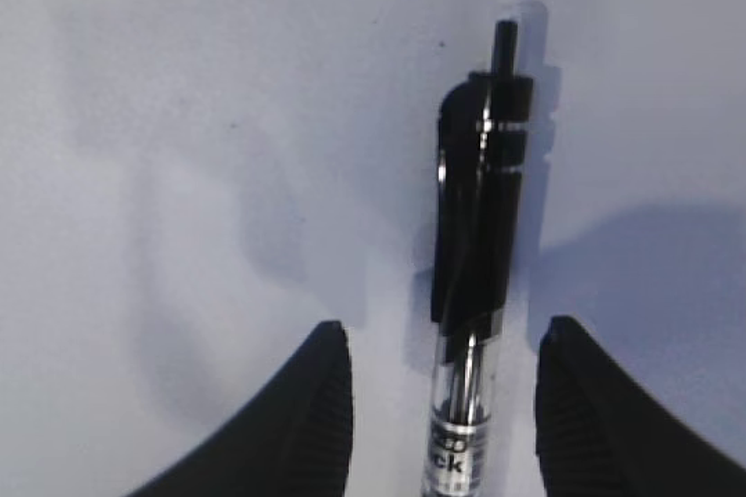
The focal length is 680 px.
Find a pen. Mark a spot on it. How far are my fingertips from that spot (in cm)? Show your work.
Where the fingertips would meet: at (438, 338), depth ≈ 12.1 cm
Pen: at (485, 112), depth ≈ 11.2 cm
Forward = object depth - fingertip depth = 11.2 - 12.1 = -0.9 cm
Right of the fingertips ≈ 0.8 cm
Down from the fingertips ≈ -3.9 cm
Total distance = √(forward² + right² + down²) = √((-0.9)² + 0.8² + (-3.9)²) = 4.1 cm
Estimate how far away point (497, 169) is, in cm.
11.5
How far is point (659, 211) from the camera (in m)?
0.124
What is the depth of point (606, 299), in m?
0.130
